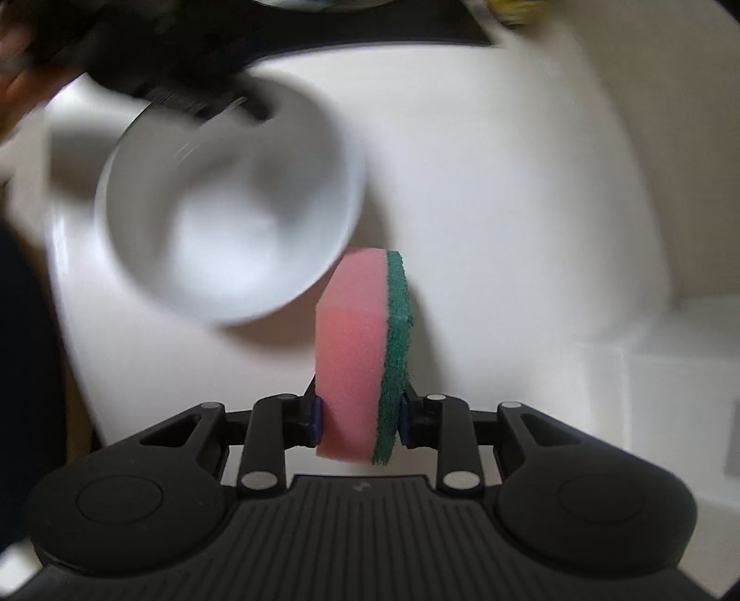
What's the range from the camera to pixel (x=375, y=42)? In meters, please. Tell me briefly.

About 0.264 m from the camera.

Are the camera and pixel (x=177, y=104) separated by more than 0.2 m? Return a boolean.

false

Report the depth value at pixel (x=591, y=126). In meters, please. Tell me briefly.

0.311 m, roughly.

